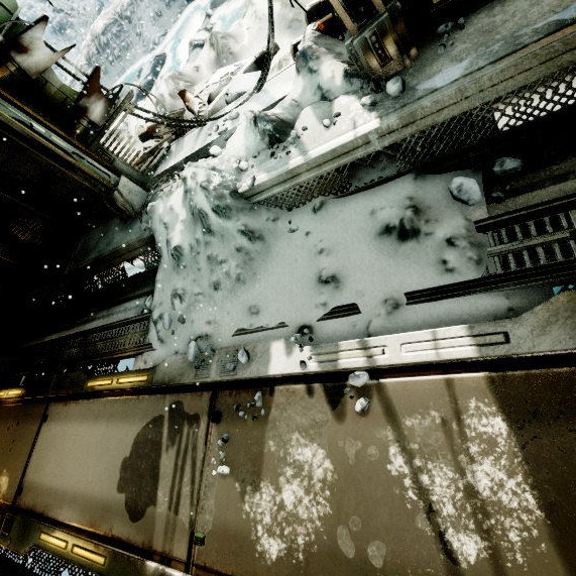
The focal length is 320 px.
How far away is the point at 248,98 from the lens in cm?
423

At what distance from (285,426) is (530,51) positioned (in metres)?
3.21

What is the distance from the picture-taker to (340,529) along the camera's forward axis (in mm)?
2088

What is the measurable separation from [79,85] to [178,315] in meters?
18.2

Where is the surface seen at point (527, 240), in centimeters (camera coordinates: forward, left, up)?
(212, -159, 31)

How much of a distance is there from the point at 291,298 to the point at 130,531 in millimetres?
2709

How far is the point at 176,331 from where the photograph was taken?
383cm

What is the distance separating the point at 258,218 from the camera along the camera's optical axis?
345cm

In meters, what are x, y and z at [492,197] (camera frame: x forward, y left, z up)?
(2.36, -1.51, 0.67)

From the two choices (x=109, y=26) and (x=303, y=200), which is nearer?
(x=303, y=200)

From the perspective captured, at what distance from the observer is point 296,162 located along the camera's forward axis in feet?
10.4

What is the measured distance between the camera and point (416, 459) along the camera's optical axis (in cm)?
200

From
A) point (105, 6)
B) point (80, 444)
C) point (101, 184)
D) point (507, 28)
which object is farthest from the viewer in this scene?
point (105, 6)

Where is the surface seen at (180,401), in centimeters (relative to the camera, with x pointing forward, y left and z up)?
(341, 113, -120)

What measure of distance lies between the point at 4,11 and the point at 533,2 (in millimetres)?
5072

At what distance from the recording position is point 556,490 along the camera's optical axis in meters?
1.61

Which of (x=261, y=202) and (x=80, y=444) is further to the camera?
(x=80, y=444)

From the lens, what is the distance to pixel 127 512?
10.5 ft

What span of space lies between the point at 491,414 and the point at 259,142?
3.29 metres

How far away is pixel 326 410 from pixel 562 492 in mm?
1394

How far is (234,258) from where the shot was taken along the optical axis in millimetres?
3477

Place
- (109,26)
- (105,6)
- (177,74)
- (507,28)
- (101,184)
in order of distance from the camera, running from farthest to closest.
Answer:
(105,6), (109,26), (177,74), (101,184), (507,28)

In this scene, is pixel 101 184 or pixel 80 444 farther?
pixel 101 184
